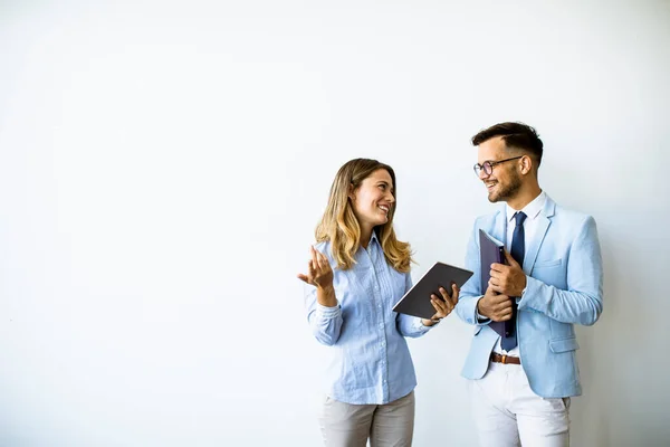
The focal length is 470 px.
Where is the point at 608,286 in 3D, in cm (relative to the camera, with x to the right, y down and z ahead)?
(132, 31, 226)

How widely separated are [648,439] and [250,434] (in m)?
1.96

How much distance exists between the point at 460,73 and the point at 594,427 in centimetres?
185

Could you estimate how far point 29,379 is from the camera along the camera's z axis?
2.49 m

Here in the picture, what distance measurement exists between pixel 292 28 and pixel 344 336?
1607 millimetres

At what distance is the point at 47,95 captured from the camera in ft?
8.29

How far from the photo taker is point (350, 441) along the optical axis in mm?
1685

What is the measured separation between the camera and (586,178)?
228cm

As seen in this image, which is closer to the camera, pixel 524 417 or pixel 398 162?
pixel 524 417

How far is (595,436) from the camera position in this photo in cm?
226

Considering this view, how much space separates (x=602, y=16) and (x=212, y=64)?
1980 millimetres

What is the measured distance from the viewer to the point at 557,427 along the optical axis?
66.2 inches

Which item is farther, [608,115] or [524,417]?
[608,115]

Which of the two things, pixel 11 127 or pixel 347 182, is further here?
pixel 11 127

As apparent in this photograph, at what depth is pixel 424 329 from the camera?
178cm

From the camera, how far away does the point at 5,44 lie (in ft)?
8.36

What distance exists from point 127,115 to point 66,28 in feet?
2.01

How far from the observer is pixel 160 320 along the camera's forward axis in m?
2.41

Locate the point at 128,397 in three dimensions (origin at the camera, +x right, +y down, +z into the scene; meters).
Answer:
(-1.07, 0.90, 2.43)

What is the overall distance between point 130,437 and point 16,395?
2.20ft

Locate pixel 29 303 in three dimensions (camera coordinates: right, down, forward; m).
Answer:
(-1.62, 0.42, 2.48)
